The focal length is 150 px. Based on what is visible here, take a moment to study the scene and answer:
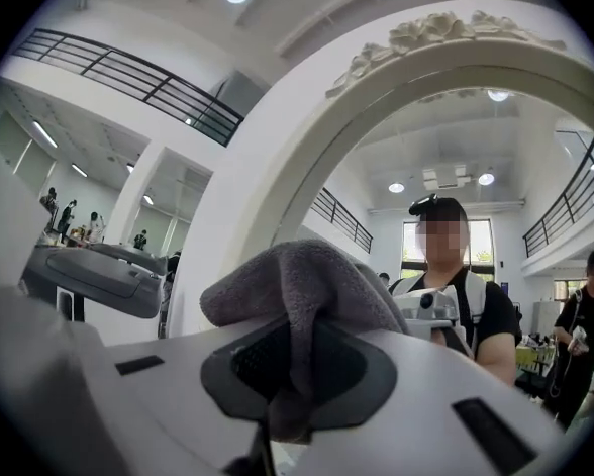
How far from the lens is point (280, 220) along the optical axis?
0.596ft

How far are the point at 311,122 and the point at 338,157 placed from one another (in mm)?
55

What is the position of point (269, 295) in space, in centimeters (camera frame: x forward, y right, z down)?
(10.3, -2.0, 4.0)

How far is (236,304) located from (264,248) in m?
0.083

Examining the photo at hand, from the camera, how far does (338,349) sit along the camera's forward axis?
0.071 meters

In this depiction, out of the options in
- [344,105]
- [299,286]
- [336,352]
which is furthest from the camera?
[344,105]

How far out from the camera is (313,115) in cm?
15.6

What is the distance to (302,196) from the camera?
0.614ft

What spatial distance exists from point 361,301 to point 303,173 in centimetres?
15.0

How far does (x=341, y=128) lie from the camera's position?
16.0 cm

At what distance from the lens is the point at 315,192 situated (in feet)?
0.635

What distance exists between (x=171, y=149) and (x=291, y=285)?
96.44 inches

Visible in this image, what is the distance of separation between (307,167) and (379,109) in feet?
0.406

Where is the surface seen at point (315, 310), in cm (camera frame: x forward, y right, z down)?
(9.5, 1.2, 4.8)

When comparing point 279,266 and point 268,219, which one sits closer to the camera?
point 279,266

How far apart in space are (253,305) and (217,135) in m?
2.859

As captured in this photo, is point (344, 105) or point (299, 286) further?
point (344, 105)

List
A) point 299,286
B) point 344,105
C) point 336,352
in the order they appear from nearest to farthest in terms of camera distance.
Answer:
point 336,352, point 299,286, point 344,105

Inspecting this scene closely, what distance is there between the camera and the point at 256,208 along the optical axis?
168mm

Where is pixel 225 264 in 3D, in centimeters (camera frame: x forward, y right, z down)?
(17.4, -8.6, 3.2)

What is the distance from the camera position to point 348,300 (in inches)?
3.64

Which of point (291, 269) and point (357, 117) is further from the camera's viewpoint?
point (357, 117)

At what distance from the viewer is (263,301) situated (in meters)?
0.103
